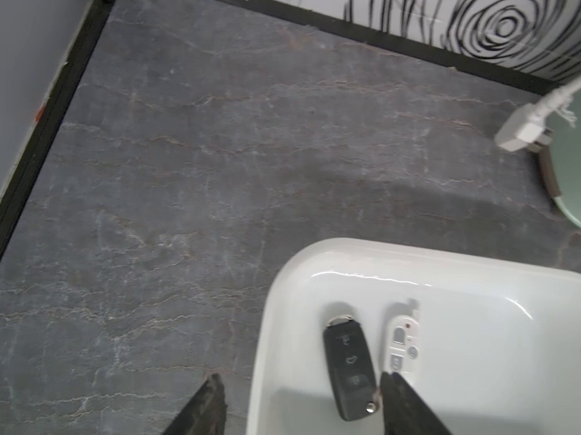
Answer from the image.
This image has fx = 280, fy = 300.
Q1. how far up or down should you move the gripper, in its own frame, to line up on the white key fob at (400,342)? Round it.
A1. It's 0.09 m down in the gripper's frame.

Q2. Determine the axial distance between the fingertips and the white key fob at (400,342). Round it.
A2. 0.10 m more.

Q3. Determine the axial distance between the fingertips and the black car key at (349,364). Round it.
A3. 0.08 m more.

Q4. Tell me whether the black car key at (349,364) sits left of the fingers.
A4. no

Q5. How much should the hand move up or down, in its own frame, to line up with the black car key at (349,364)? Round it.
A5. Shift 0.09 m down.

